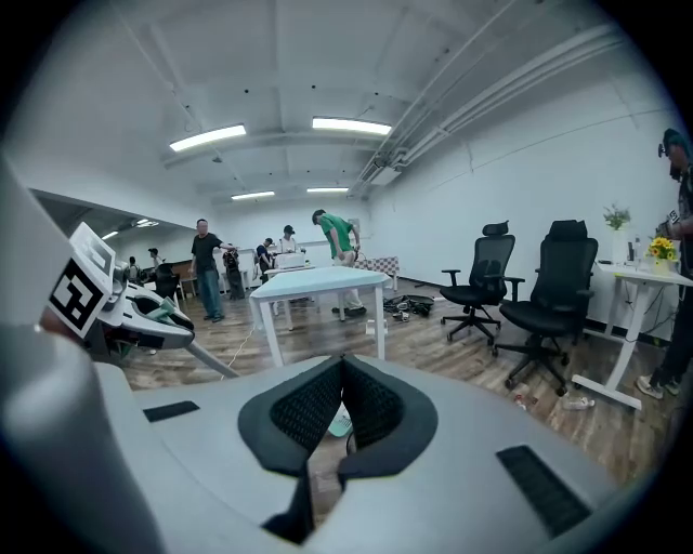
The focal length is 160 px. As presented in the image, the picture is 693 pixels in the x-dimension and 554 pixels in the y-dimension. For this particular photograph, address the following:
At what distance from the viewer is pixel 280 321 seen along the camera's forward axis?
237.0 centimetres

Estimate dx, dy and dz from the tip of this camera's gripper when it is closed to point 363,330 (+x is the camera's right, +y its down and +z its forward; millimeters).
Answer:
(247, 610, 1765)

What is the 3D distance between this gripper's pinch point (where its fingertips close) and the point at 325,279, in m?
0.943

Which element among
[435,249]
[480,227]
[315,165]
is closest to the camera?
[480,227]

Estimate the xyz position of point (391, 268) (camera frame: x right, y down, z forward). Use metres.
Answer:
(1.022, -0.123, 3.366)

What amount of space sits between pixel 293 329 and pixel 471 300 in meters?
2.047

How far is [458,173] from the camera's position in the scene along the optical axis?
2298 mm

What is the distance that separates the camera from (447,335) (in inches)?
54.24

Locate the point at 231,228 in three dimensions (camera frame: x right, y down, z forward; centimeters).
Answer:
(-398.8, -164.0, 506.7)

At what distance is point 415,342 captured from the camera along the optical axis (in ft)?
4.769

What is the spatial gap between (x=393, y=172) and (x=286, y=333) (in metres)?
4.262

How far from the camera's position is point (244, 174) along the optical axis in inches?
149.22

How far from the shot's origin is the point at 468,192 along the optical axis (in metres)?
2.218

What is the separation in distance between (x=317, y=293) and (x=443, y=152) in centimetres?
361.5

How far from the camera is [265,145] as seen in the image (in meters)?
2.712

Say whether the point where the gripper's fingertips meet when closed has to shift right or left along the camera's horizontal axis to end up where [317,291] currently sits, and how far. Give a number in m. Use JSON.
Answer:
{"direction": "left", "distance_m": 0.138}

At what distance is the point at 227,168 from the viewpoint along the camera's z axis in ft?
10.576

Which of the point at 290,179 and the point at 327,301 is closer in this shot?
the point at 327,301

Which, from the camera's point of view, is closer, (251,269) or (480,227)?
(480,227)

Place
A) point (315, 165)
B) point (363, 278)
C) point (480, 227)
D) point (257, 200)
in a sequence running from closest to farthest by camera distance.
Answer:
point (363, 278) < point (480, 227) < point (315, 165) < point (257, 200)

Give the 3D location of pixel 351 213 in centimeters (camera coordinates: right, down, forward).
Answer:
(32.3, -236.1, 608.5)

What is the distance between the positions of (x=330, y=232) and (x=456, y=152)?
9.057 feet

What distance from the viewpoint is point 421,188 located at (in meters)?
3.301

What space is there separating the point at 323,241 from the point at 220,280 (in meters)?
4.035

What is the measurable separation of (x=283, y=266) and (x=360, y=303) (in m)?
1.430

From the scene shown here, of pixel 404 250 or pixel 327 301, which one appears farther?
pixel 404 250

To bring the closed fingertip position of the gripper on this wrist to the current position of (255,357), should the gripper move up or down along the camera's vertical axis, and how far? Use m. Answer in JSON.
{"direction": "down", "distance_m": 0.775}
